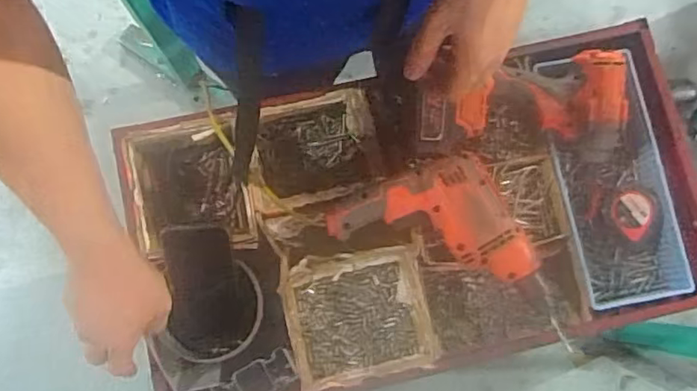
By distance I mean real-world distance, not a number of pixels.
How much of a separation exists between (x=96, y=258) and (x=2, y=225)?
1020 mm

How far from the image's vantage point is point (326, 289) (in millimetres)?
686

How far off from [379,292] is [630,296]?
1.007ft

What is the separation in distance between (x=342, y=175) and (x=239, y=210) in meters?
0.132

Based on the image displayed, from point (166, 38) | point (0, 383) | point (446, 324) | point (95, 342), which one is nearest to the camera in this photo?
point (95, 342)

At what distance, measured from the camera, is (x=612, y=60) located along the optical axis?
2.140 feet

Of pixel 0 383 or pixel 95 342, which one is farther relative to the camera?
pixel 0 383

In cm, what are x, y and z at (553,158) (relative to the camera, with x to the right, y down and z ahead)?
(24.8, -4.5, 69.5)

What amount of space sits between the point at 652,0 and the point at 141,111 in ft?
4.342

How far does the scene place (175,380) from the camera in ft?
2.082

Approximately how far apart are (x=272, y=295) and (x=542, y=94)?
38.8 centimetres

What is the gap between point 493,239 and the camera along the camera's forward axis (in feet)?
1.995

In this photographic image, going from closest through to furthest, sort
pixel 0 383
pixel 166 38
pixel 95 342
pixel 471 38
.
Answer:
pixel 471 38, pixel 95 342, pixel 166 38, pixel 0 383

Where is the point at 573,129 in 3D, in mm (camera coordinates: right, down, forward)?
(261, -76, 666)

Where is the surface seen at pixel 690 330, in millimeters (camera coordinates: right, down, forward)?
(597, 237, 997)

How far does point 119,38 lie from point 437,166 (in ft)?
3.550

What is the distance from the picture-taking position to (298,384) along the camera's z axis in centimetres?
65.8

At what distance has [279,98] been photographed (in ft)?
2.185

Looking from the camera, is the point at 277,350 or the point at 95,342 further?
the point at 277,350

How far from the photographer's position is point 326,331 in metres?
0.678

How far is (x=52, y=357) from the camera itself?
131.4 centimetres

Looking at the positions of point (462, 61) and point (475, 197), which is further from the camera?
point (475, 197)

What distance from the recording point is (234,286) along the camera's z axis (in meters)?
0.672
